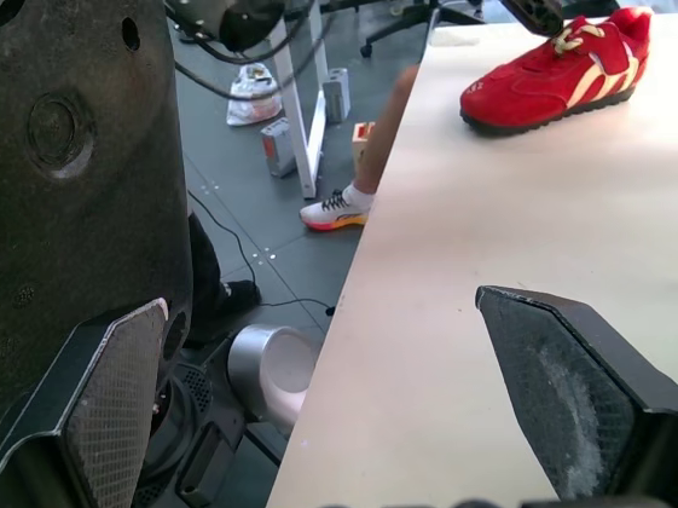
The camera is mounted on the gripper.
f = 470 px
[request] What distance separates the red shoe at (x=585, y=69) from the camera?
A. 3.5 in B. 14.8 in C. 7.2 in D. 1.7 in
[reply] B
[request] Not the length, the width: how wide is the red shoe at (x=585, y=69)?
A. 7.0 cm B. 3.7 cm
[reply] A
